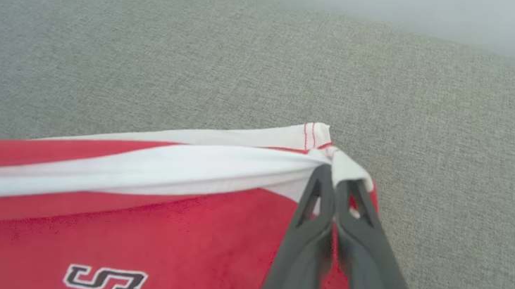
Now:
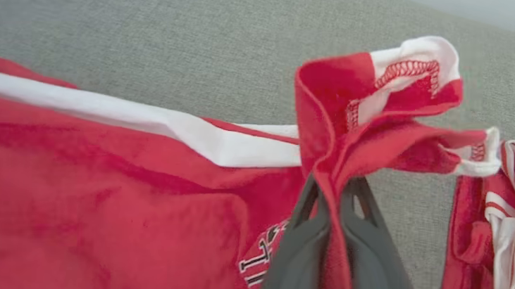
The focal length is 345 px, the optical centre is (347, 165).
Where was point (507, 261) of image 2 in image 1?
out of view
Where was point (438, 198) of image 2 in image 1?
out of view
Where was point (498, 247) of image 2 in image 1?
out of view
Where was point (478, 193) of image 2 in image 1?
out of view
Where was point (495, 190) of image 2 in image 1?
out of view
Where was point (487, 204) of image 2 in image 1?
out of view
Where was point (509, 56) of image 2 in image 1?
out of view
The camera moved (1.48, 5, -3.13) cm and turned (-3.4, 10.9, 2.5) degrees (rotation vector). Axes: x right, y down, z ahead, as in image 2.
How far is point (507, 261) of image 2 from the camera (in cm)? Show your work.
In image 1: out of view, so can't triangulate
Estimated depth ≈ 17.7 cm
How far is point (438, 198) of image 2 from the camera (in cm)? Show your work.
In image 1: out of view, so can't triangulate
Estimated depth ≈ 21.7 cm
